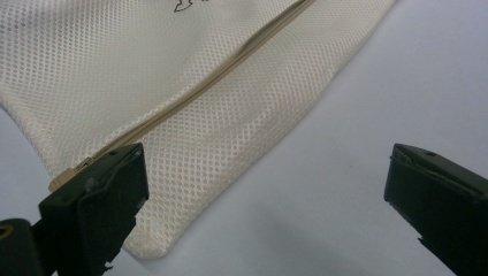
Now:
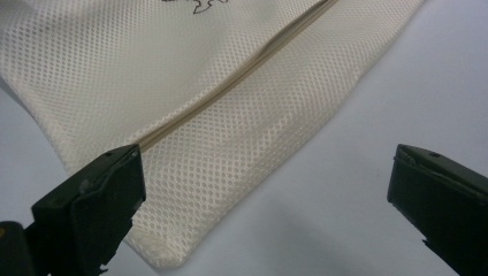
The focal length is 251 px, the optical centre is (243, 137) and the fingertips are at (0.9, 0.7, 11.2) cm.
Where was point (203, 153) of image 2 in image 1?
[184, 148]
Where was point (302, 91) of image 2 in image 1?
[279, 87]
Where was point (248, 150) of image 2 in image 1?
[228, 144]
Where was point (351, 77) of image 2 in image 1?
[326, 74]
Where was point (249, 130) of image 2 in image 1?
[229, 125]
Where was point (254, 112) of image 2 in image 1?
[234, 107]
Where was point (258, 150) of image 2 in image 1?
[238, 144]
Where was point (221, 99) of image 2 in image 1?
[202, 96]
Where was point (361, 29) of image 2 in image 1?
[336, 28]
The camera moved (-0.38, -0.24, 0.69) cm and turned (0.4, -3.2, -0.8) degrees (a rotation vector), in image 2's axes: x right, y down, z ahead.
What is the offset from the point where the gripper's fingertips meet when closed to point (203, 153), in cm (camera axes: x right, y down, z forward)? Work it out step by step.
In image 1: (184, 148)
Lens distortion: small
With the camera's turn undone = (184, 148) rotated by (-0.4, 3.2, 0.8) degrees = (198, 149)
Shift in x = 198 - 203 = -5 px, too small to triangulate
Estimated depth ~ 15.9 cm
Right of the camera = (x - centre x) * depth / focal length = (203 - 243) * 15.9 / 251 = -2.5 cm
Down from the camera = (y - centre y) * depth / focal length = (153 - 137) * 15.9 / 251 = 1.0 cm
Offset = (right, down, depth) - fingertips = (-2.5, 1.0, 15.9) - (0.9, 0.7, 11.2) = (-3.4, 0.3, 4.7) cm
If I closed now, would that point be between the fingertips? no
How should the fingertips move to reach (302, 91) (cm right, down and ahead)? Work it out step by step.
In image 1: (279, 87)
Lens distortion: small
With the camera's turn undone = (279, 87) rotated by (-0.4, 3.2, 0.8) degrees = (294, 89)
Shift in x = 294 - 302 = -8 px, too small to triangulate
Estimated depth ~ 18.0 cm
Right of the camera = (x - centre x) * depth / focal length = (302 - 243) * 18.0 / 251 = 4.2 cm
Down from the camera = (y - centre y) * depth / focal length = (91 - 137) * 18.0 / 251 = -3.3 cm
Offset = (right, down, depth) - fingertips = (4.2, -3.3, 18.0) - (0.9, 0.7, 11.2) = (3.3, -4.0, 6.8) cm
If I closed now, would that point be between the fingertips? no
